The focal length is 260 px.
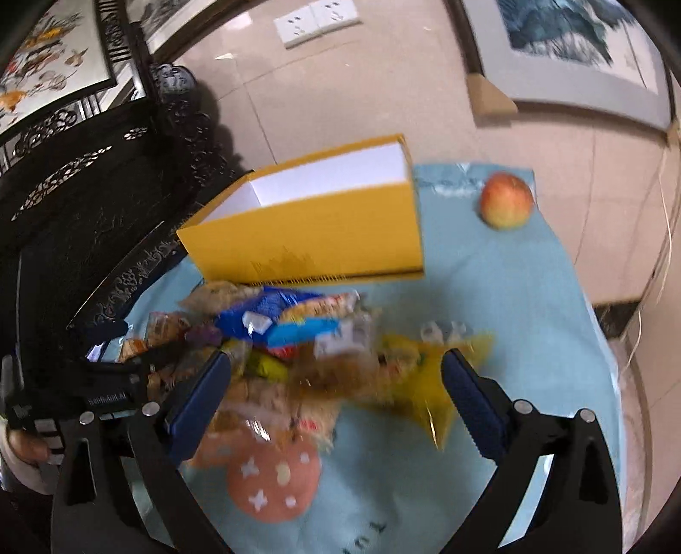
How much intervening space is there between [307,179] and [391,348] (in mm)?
389

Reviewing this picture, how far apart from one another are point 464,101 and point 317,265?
17.63 inches

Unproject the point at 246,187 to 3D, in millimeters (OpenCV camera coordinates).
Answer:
(-190, -183, 491)

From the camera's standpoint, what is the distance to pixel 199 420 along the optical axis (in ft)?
0.230

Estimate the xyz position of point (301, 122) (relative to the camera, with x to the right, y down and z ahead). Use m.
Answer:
(-0.087, -0.348, 0.519)

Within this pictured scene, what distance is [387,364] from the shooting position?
168mm

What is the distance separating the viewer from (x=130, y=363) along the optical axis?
0.403 ft

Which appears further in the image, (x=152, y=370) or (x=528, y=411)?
(x=152, y=370)

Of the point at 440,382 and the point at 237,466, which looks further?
the point at 237,466

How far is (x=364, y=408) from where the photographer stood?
19.7 centimetres

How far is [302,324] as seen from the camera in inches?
8.51

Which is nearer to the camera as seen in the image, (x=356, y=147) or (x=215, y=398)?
(x=215, y=398)

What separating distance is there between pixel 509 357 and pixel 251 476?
0.793ft

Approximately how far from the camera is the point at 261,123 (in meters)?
0.535

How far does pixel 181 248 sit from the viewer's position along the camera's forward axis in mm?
516

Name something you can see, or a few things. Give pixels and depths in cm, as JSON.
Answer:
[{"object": "blue cloth", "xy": [504, 298], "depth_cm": 23.1}]

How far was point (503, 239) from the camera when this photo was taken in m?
0.298

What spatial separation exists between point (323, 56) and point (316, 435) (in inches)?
24.32
